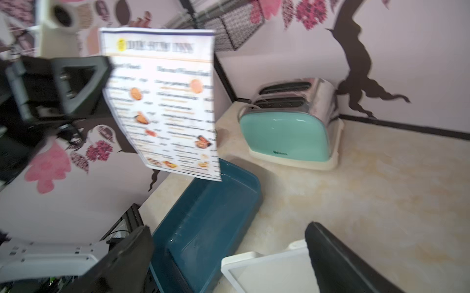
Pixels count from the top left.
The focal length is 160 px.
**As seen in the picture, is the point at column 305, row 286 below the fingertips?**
yes

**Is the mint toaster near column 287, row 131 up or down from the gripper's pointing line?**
down

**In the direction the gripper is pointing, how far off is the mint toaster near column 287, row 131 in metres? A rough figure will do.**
0.33 m

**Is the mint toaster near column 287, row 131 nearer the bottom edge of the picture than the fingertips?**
no

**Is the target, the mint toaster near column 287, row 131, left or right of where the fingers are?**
right

